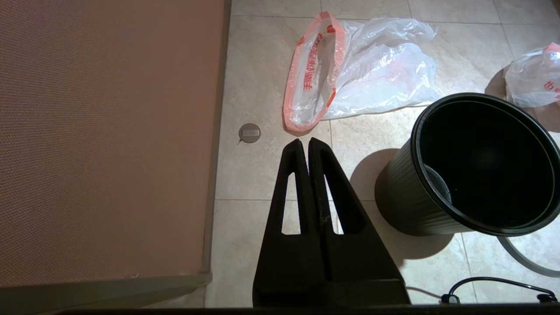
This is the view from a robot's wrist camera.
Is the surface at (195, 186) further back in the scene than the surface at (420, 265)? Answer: no
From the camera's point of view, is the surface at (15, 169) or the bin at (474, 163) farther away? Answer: the bin at (474, 163)
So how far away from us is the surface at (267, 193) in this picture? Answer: around 715 millimeters
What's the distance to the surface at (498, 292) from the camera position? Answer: around 662 millimeters
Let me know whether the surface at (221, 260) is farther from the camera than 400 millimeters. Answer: yes
